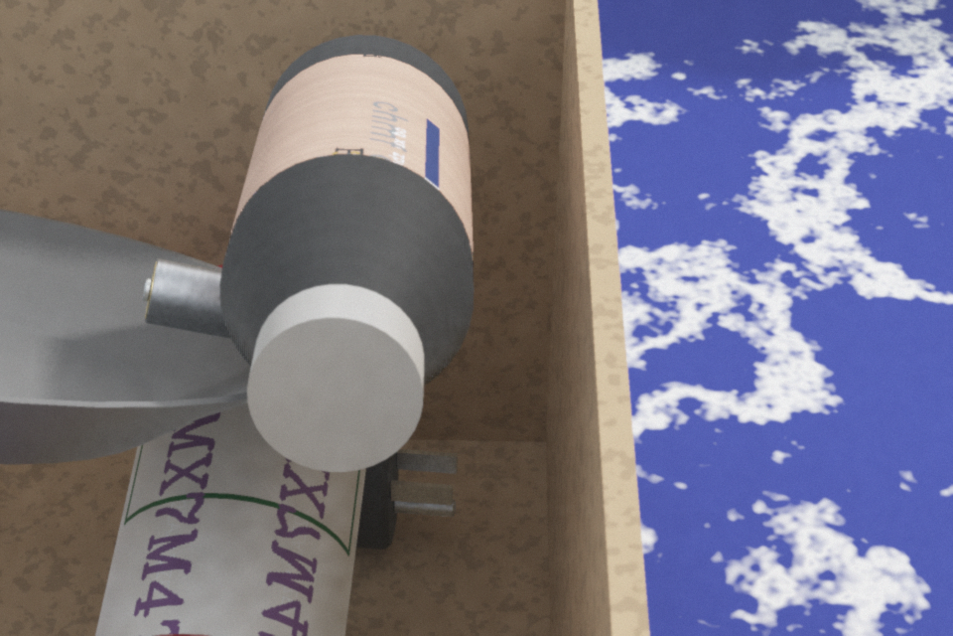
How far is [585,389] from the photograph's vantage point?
12.91 inches

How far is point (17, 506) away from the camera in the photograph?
508mm

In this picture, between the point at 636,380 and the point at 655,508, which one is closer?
the point at 655,508

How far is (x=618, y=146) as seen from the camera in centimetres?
67.0

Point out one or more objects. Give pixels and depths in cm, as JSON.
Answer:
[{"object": "bottle", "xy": [351, 250], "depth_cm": 31.4}]

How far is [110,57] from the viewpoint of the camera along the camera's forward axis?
0.453 metres

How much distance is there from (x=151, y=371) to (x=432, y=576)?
0.119 m

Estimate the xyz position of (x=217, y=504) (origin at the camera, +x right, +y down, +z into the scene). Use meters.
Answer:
(-0.058, 0.042, 0.398)

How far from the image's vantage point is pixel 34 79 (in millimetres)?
458

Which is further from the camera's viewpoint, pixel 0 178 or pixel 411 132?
pixel 0 178

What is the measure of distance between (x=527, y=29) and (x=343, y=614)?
0.153 metres

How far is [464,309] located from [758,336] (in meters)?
0.264

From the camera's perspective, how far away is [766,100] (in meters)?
0.697

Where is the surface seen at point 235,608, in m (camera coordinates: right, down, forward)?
(-0.052, 0.063, 0.382)

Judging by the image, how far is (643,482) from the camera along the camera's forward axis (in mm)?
523

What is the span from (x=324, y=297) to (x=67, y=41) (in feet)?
0.597

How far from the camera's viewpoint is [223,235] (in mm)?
487

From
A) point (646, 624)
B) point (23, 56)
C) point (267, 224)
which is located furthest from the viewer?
point (23, 56)
